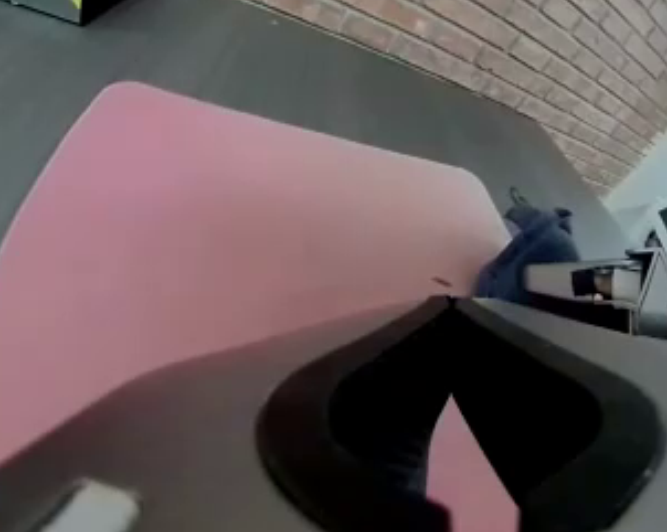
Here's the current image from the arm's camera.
- range to the surface at column 226, row 221: 25.3 cm
- farther from lens, the surface at column 628, row 195 or the surface at column 350, row 213: the surface at column 628, row 195
- deeper of the surface at column 283, row 250 and the surface at column 277, row 157: the surface at column 277, row 157
- true distance the surface at column 226, row 221 to the surface at column 610, row 40: 87.9 cm
- foreground pick, the surface at column 257, row 54 vs the surface at column 610, row 40: the surface at column 257, row 54
- line length the surface at column 277, row 157 to the surface at column 628, row 195: 127.1 cm
